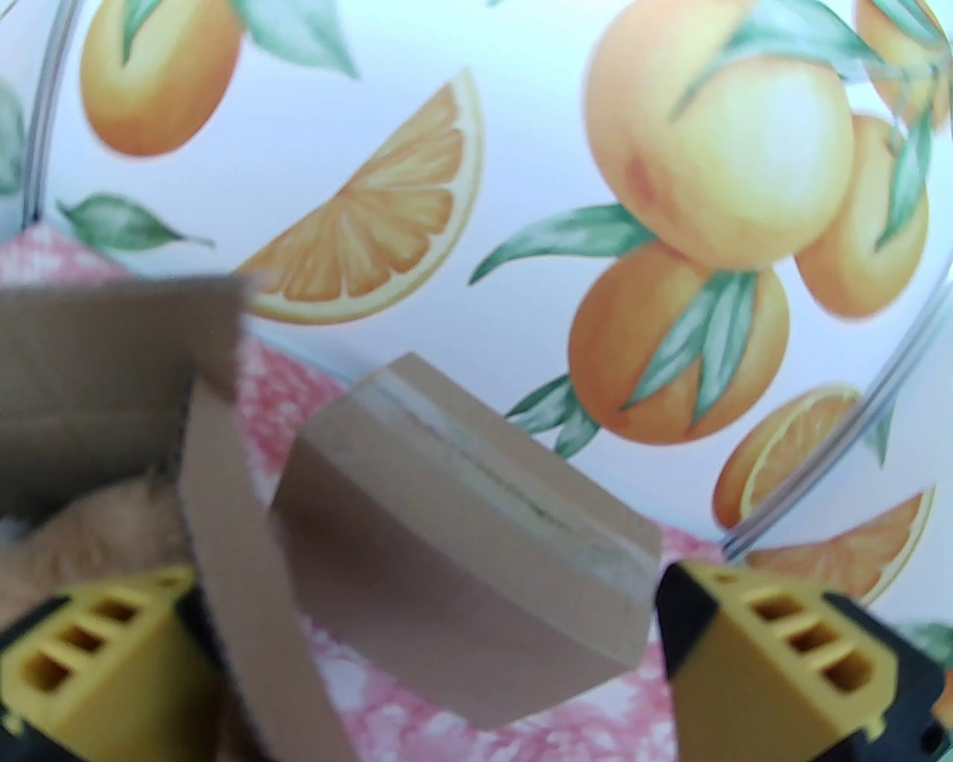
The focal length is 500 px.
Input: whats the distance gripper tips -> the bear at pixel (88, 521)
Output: approx 122 mm
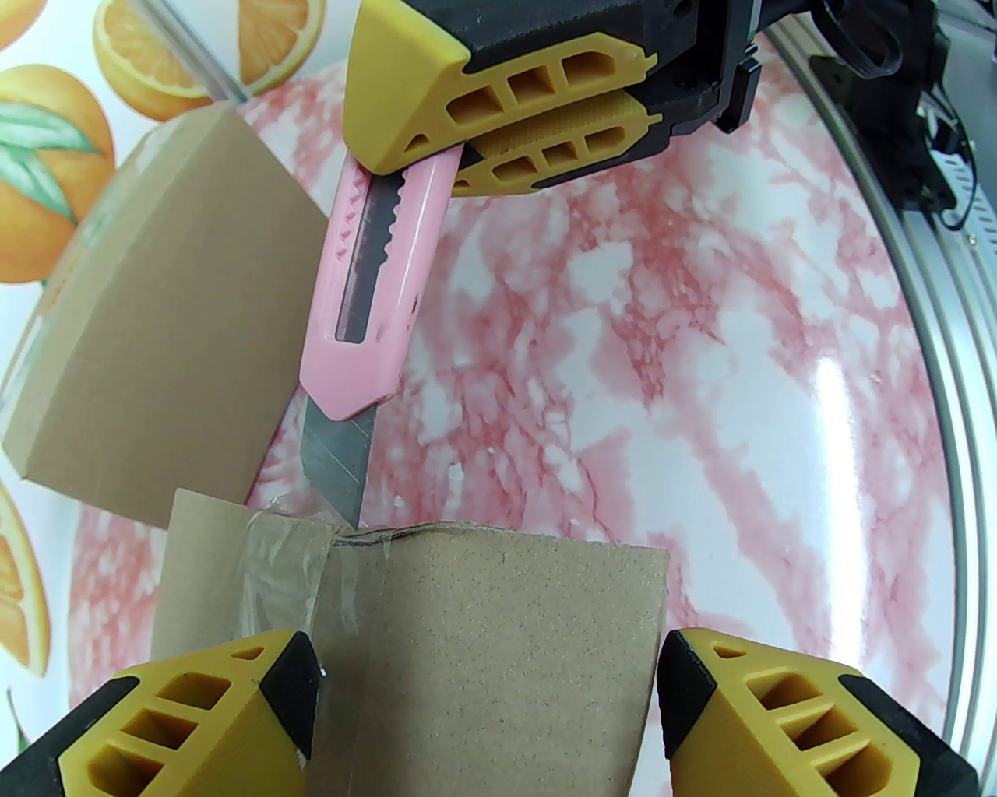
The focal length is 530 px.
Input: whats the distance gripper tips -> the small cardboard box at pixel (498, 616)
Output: approx 10 mm
